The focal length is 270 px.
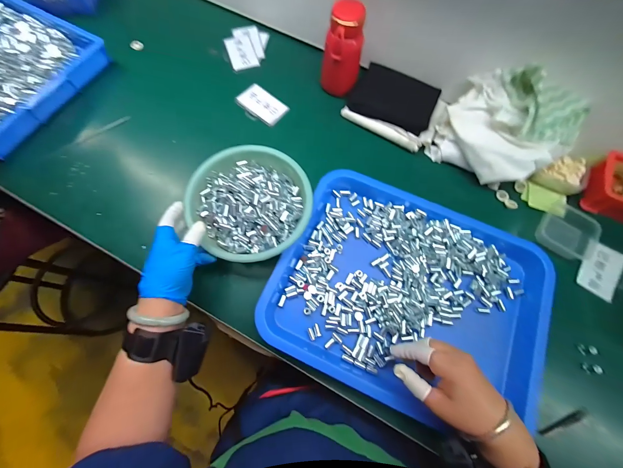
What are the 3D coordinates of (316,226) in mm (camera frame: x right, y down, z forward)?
(8, -13, 453)

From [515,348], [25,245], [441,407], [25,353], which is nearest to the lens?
[441,407]

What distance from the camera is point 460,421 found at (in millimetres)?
280

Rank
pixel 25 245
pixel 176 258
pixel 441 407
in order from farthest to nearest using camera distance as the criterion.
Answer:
pixel 25 245 > pixel 176 258 > pixel 441 407

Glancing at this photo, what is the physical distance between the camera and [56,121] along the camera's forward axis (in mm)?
535

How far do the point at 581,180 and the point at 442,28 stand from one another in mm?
361

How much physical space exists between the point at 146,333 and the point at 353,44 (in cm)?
54.2

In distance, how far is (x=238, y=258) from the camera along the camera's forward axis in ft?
1.26

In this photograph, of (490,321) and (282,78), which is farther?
(282,78)

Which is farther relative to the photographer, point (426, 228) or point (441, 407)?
point (426, 228)

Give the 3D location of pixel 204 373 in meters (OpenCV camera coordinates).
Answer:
(-0.442, 0.576, 1.122)

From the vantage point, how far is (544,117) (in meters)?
0.41

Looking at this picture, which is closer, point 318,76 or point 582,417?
point 582,417

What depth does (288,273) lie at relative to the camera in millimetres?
425

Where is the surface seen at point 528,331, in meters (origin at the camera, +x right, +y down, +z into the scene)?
(0.320, 0.144, 0.402)

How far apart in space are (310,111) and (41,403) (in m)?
1.58

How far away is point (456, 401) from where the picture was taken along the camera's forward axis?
0.28 metres

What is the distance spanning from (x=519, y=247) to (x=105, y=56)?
2.780ft

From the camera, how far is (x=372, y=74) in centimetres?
58.4

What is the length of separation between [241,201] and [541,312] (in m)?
0.47

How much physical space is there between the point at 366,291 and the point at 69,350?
1431 mm

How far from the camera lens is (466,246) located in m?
0.42

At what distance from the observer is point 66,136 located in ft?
1.80
